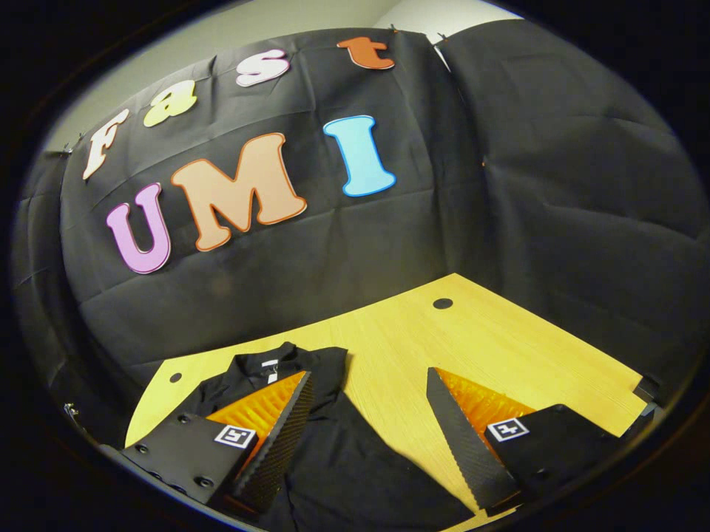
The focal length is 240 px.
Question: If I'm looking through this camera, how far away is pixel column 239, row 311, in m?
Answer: Approx. 0.680 m.

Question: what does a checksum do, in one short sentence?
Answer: It's a small value computed from data to help detect whether the data got changed or corrupted.

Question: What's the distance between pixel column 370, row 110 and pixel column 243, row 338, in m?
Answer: Approx. 0.928 m.

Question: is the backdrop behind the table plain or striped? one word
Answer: Plain

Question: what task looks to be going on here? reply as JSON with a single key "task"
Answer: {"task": "handling or folding a piece of clothing with a two-finger gripper"}

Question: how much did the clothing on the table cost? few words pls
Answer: Can't tell from the photo.

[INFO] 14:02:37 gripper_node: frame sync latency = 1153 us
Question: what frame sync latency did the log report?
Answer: The log reported a frame sync latency of 1153 us.

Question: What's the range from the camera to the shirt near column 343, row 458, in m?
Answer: Approx. 0.234 m.

